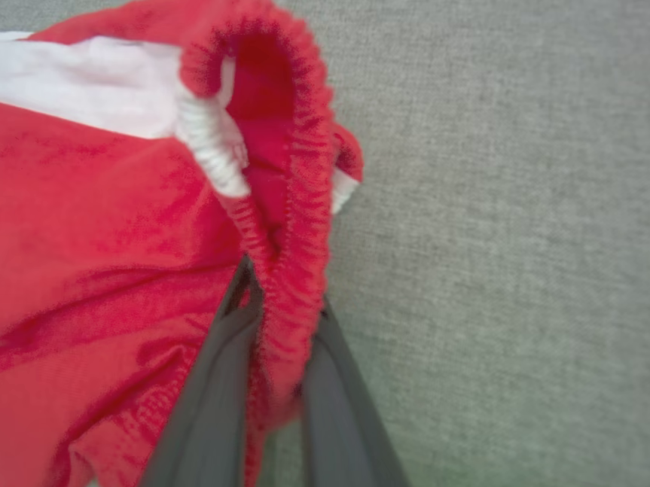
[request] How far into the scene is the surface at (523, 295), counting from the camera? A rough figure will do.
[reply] Close to 10 cm.
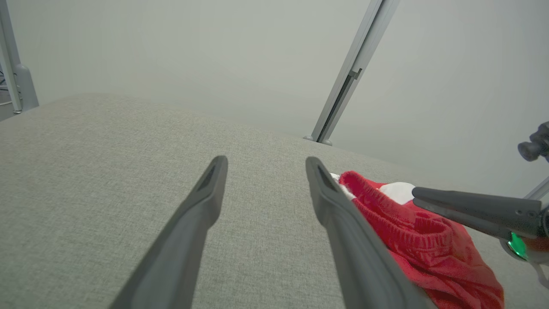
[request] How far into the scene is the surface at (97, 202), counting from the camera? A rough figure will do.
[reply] Close to 19 cm.
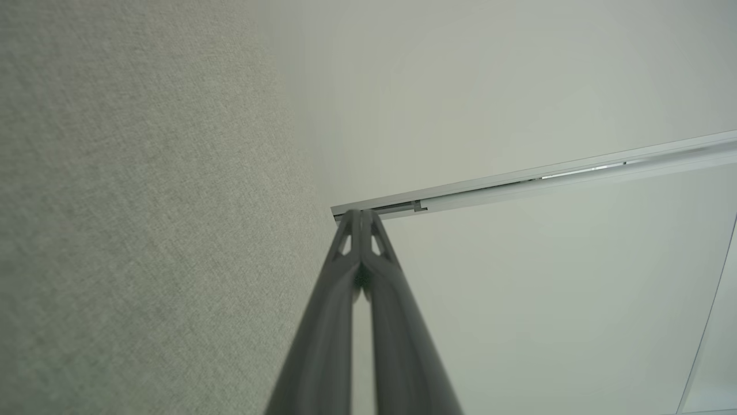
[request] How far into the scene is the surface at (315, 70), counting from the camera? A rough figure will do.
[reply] Close to 63 cm.
